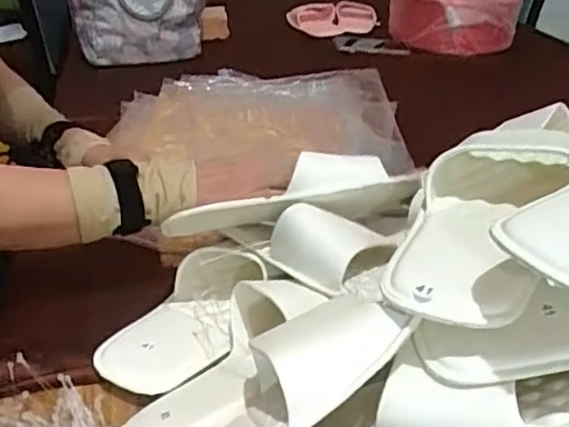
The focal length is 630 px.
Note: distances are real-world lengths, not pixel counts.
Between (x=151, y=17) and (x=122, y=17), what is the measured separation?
82mm

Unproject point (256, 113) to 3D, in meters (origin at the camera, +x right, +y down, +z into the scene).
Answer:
(-0.044, -0.153, 0.978)

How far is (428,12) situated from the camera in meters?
1.46

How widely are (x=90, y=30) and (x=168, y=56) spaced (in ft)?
0.52

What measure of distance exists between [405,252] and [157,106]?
67.6 cm

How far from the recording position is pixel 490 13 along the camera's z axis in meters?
1.47

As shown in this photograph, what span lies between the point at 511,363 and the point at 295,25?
134.4 cm

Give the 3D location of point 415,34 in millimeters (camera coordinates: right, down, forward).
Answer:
(296, -405, 1434)

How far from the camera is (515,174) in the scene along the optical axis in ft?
1.65

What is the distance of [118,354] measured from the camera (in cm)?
51.6

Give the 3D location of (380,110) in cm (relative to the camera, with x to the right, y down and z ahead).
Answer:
(15.3, -16.4, 101.0)

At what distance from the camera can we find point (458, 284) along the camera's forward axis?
36.5 cm

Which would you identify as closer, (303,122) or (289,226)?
(289,226)

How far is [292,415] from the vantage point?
13.84 inches

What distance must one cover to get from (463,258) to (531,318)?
52 mm

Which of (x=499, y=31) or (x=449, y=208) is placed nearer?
(x=449, y=208)

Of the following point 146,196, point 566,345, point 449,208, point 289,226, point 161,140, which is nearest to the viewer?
point 566,345

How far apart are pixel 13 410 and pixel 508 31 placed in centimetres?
135.4

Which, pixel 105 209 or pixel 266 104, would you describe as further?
pixel 266 104

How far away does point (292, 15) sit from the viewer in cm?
157.1

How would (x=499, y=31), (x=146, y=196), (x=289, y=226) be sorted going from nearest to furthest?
(x=289, y=226) → (x=146, y=196) → (x=499, y=31)

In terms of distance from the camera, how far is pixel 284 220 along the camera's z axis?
52.5 cm

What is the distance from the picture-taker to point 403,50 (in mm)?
1466
